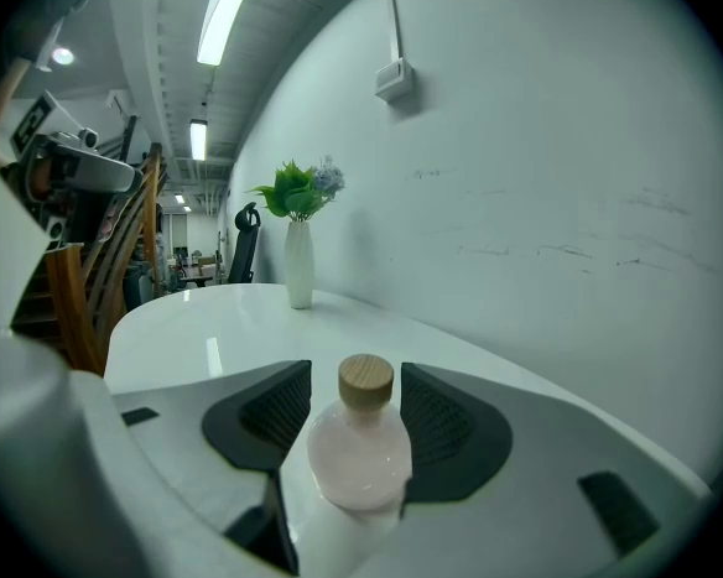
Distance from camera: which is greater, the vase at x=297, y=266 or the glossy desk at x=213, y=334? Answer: vase
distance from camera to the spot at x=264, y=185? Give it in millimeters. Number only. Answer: 1182
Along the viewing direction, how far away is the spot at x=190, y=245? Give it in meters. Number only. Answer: 4.244
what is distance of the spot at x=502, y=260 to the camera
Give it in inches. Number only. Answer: 10.6
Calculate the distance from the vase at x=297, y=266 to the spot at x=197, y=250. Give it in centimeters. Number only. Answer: 631.6
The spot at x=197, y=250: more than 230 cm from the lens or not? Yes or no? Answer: yes
